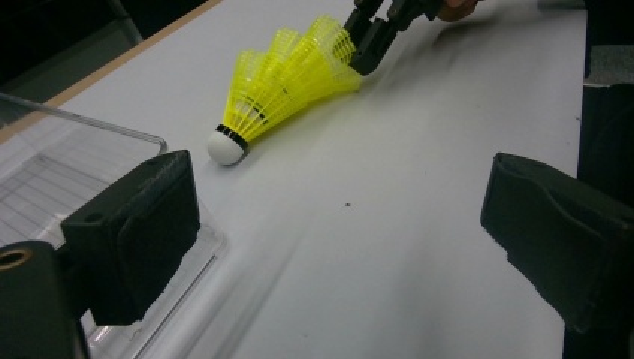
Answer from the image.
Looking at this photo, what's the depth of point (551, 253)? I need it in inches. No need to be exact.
It's about 3 inches away.

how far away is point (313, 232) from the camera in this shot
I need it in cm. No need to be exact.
Roughly 19 centimeters.

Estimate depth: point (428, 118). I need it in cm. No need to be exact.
The depth is 24 centimeters.

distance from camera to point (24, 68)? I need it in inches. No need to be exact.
I'd estimate 53 inches.

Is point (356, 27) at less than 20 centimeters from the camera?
Nope.

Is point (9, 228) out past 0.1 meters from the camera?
Yep.

